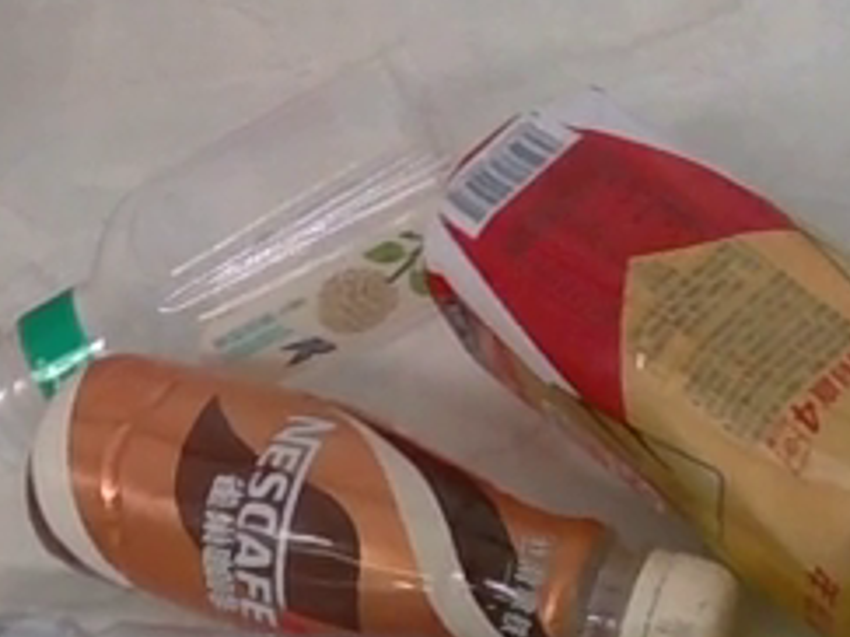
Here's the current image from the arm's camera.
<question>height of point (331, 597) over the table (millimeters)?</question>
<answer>41</answer>
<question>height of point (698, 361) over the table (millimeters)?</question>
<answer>64</answer>
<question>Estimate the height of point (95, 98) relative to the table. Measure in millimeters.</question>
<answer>0</answer>
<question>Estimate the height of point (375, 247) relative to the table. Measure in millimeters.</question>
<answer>42</answer>
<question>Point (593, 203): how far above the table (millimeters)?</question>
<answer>67</answer>
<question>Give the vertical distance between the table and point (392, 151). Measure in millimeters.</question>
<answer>58</answer>
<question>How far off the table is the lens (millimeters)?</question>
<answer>289</answer>
